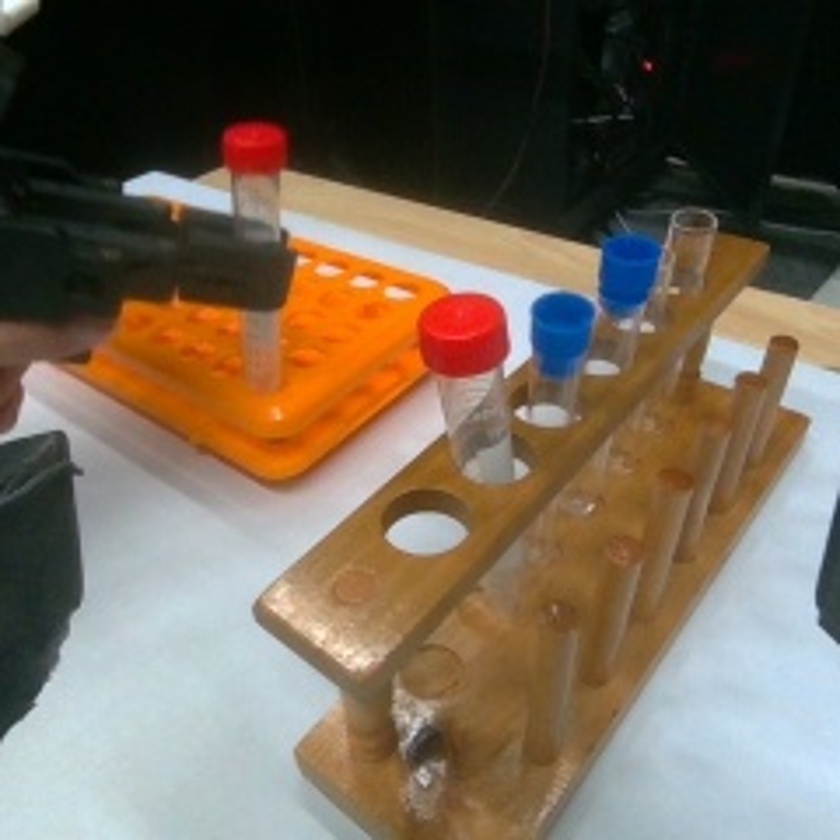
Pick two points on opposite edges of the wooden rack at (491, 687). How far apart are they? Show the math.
Real size ~ 20.6 cm
Opposite edges: (321, 787), (788, 369)
Apparent size = sqrt((788 - 321)**2 + (787 - 369)**2) = 627 px
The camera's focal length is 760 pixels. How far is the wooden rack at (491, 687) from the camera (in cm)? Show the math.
Depth = focal length * real size / apparent size = 760 * 20.6 / 627 = 25.0 cm
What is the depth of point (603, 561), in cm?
19.8
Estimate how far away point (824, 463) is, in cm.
31.5
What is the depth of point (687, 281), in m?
0.27
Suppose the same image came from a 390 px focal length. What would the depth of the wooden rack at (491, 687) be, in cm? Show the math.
Depth = focal length * real size / apparent size = 390 * 20.6 / 627 = 12.8 cm
